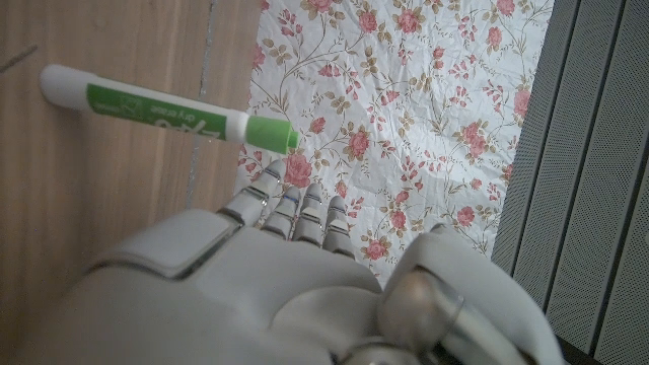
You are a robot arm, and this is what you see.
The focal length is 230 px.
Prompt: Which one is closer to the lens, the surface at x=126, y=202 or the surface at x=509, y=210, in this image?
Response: The surface at x=126, y=202

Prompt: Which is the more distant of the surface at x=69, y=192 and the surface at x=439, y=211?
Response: The surface at x=439, y=211

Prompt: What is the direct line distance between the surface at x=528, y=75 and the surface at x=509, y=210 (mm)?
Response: 876 millimeters

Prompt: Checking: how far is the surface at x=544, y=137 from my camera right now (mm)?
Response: 1263 millimeters

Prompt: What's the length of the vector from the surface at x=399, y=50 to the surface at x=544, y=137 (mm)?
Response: 1220 millimeters

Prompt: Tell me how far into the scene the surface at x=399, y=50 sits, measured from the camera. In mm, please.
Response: 598 millimeters

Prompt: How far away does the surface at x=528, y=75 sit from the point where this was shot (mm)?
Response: 688 millimeters

